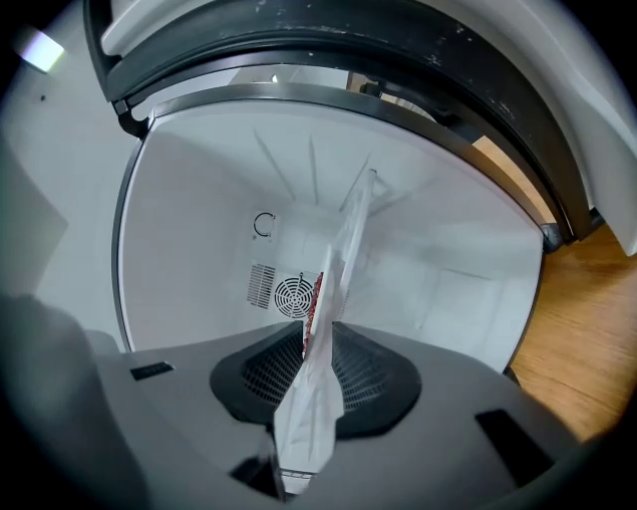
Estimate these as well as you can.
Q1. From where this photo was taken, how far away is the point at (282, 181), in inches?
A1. Maybe 6.7 in.

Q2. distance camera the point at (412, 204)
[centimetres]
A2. Around 13.8 cm.

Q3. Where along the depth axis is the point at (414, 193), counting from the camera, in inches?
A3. Roughly 4.6 in.

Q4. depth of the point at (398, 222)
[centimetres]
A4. I'd estimate 20.8 cm.

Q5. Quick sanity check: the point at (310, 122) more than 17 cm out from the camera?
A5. No

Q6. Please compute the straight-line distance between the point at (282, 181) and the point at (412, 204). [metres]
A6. Close to 0.149 m.

